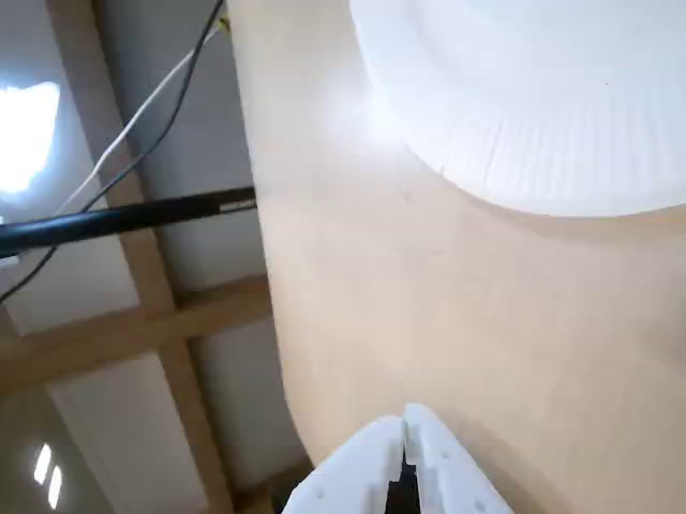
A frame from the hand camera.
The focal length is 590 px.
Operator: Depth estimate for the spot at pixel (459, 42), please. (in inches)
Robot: The camera is 7.3 inches from the spot at pixel (459, 42).
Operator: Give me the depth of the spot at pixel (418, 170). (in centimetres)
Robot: It's 23.3 centimetres away.
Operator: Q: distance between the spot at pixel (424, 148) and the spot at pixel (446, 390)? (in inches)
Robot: The distance is about 4.3 inches.
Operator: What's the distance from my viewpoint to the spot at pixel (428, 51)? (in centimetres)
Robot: It's about 20.1 centimetres away.
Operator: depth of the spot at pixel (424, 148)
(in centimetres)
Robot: Looks like 21.4 centimetres.
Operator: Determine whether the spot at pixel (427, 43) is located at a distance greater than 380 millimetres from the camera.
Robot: No.
